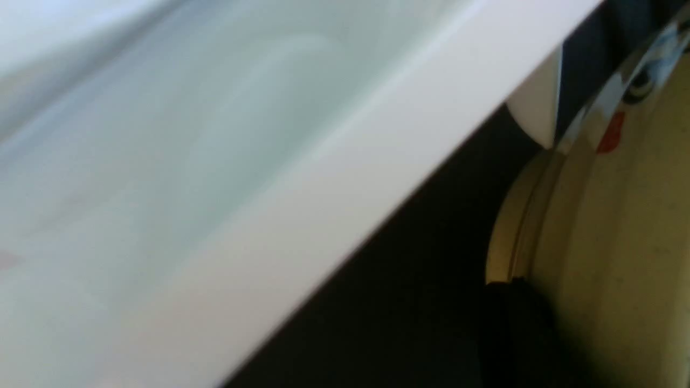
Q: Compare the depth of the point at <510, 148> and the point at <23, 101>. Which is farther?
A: The point at <510, 148>
